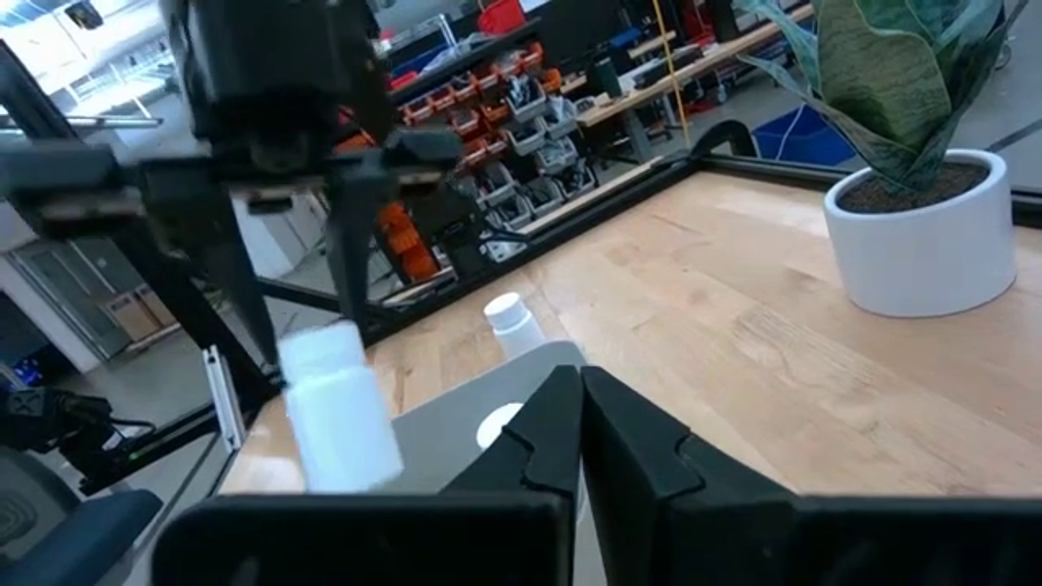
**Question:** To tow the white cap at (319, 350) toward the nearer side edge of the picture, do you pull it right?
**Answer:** no

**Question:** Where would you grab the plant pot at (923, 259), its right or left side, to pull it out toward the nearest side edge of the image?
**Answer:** right

